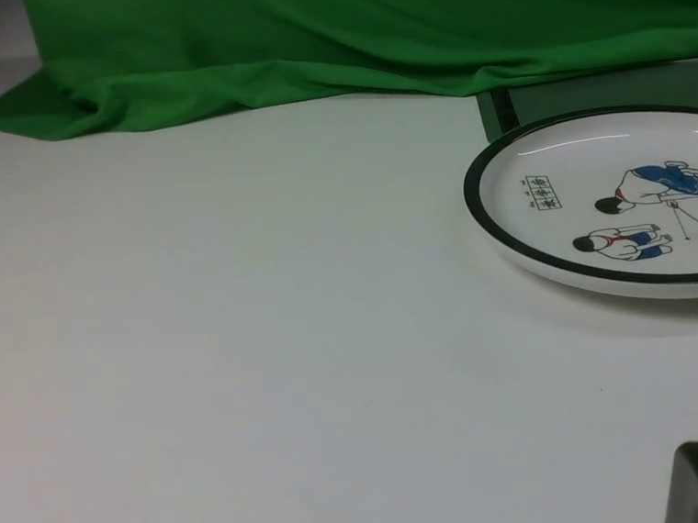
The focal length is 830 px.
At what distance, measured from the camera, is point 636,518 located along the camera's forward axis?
0.27m

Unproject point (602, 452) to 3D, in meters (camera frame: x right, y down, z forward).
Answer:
(0.094, 0.071, 0.299)

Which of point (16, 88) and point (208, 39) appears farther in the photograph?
point (16, 88)

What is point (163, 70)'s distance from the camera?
63.3 cm

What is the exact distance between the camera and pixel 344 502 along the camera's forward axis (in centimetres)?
29.7

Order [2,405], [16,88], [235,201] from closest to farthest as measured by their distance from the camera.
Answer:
[2,405] → [235,201] → [16,88]

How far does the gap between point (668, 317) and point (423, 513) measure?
0.15 m

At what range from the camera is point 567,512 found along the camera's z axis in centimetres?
27.8

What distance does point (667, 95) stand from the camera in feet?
1.82

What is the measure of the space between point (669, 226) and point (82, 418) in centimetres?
29.1

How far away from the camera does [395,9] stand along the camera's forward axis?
0.60 metres

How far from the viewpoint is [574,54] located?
1.961 ft

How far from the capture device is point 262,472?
1.033ft

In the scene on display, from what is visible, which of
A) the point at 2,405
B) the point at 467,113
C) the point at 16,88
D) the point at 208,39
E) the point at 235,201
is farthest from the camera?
the point at 16,88

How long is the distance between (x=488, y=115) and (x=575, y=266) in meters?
0.23

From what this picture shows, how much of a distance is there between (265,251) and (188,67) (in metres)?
0.24

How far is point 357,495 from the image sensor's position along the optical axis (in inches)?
11.74

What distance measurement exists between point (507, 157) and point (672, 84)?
0.18 metres

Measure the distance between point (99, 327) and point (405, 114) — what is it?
274 millimetres

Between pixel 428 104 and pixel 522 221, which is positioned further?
pixel 428 104

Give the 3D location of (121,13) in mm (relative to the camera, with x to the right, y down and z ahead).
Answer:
(-161, -177, 617)

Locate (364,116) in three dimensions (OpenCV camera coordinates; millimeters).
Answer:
(11, -102, 590)

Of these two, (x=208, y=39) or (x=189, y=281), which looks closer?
(x=189, y=281)
